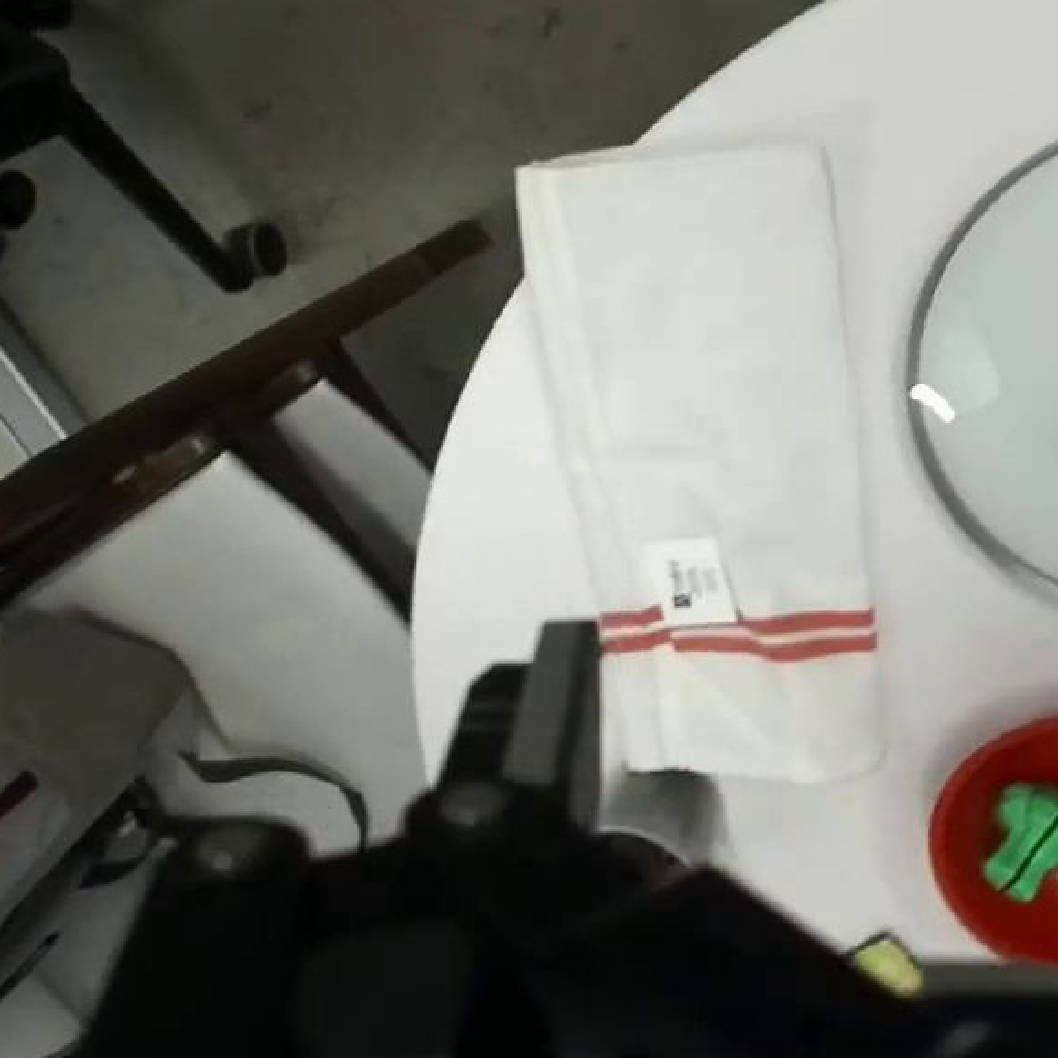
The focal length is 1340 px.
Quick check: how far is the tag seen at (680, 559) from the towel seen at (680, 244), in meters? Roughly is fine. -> 0.17 m
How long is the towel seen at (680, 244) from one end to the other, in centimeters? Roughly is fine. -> 33 cm
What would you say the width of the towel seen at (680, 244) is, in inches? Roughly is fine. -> 6 in
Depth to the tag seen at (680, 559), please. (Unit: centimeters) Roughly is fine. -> 71 cm
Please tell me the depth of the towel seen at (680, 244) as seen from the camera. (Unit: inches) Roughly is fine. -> 25 in
